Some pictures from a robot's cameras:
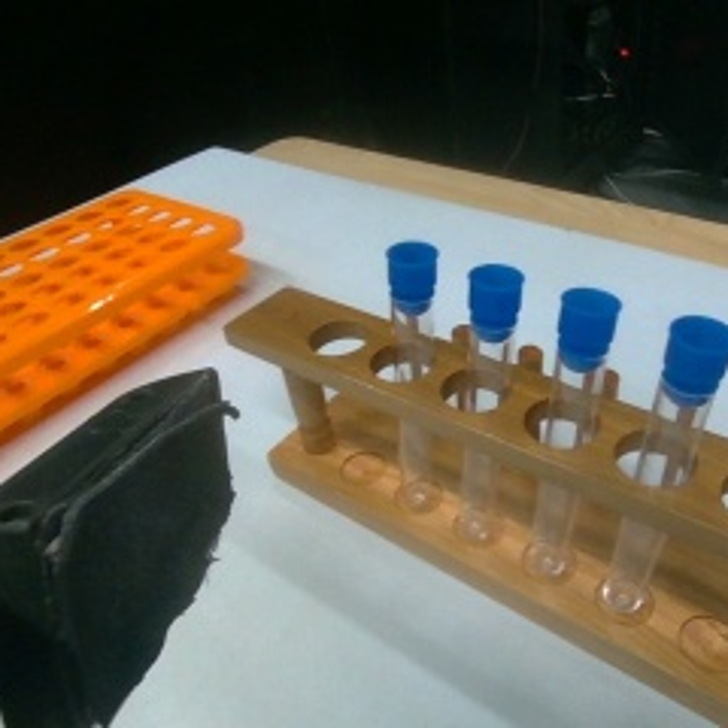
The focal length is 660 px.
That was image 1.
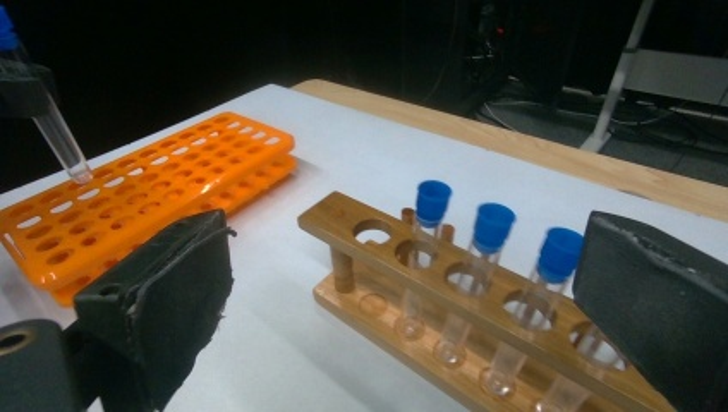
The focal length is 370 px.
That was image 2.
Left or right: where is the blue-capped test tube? right
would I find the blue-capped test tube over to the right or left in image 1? right
